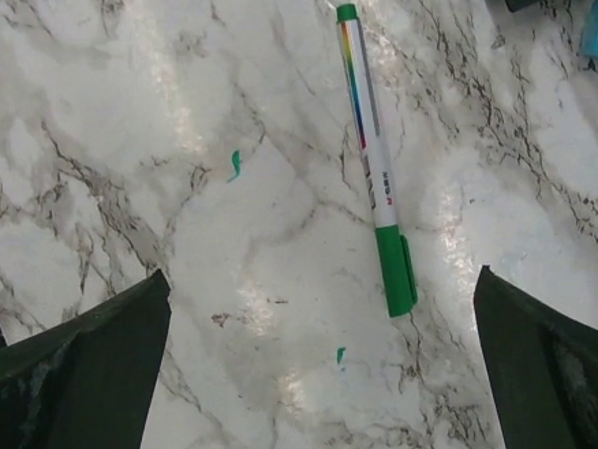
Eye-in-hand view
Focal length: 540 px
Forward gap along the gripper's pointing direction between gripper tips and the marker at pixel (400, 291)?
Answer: 0.051 m
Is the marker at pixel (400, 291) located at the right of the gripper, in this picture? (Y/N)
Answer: Y
